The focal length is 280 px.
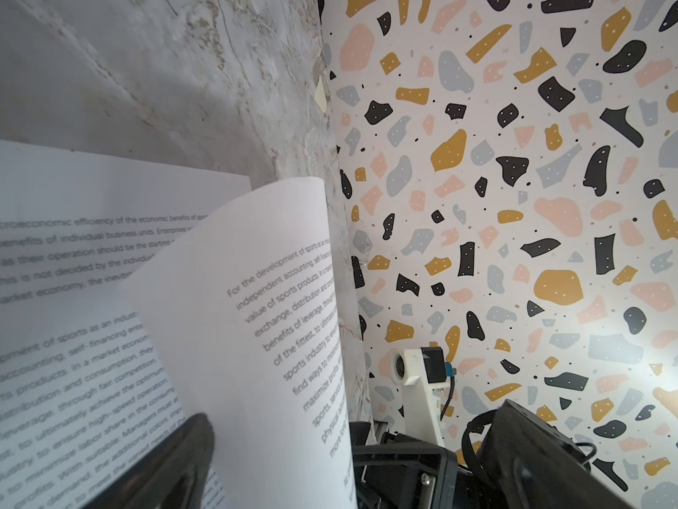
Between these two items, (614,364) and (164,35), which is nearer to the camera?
(164,35)

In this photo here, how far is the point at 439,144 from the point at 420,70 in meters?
0.100

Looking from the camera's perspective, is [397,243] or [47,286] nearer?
[47,286]

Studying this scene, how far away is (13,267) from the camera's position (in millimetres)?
112

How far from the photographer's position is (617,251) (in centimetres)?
38.1

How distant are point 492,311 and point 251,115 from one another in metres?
0.427

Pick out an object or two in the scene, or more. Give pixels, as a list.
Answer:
- flat page (260, 309)

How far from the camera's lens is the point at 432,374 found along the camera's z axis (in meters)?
0.258

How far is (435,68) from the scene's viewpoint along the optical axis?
0.415 metres

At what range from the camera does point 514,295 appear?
0.434m

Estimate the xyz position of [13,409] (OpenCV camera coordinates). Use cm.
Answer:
(-11.8, 5.3, 10.8)

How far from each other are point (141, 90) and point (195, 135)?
0.114 feet

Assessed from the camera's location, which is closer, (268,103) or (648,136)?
(268,103)

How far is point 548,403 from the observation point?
1.457ft

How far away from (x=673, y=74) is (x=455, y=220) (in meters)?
0.289

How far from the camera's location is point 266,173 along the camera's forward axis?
259 mm

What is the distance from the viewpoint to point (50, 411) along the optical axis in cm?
11.6

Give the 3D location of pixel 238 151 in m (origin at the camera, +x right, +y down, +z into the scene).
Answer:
(-0.077, -0.074, 0.229)
